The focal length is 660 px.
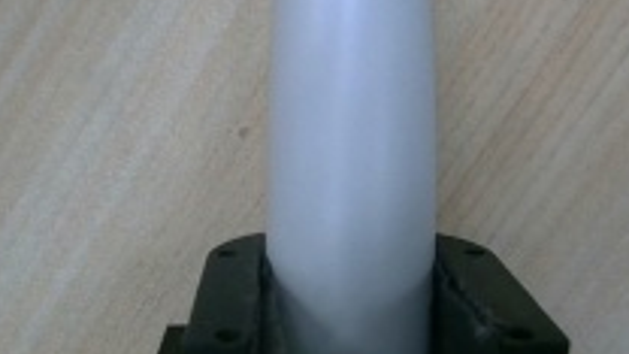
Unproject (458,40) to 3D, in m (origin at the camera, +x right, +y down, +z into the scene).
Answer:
(0.023, -0.022, 0.111)

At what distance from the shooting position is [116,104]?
0.113 m

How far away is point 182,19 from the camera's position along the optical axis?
112 millimetres

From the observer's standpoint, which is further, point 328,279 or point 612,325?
point 612,325

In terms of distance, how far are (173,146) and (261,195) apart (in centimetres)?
1.7

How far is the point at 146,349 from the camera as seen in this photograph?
11.4cm

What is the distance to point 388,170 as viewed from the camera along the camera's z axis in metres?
0.085

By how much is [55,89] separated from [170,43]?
21mm

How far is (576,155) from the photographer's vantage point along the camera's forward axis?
0.366 ft

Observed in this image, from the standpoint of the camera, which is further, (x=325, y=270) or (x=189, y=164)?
(x=189, y=164)

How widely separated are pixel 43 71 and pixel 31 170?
0.057ft

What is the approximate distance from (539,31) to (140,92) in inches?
2.64

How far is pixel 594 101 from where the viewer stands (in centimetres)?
11.1

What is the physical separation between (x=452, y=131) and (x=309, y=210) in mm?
37

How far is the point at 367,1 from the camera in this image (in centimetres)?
8.7

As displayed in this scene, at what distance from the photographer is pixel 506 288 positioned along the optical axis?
80 mm

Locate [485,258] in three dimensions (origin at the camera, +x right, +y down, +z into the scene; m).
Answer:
(0.023, 0.011, 0.089)

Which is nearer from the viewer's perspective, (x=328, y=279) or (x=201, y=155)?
(x=328, y=279)

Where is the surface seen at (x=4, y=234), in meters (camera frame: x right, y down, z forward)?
(-0.055, 0.010, 0.114)

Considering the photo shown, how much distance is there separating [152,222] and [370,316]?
4.7cm

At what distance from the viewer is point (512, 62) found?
0.365ft
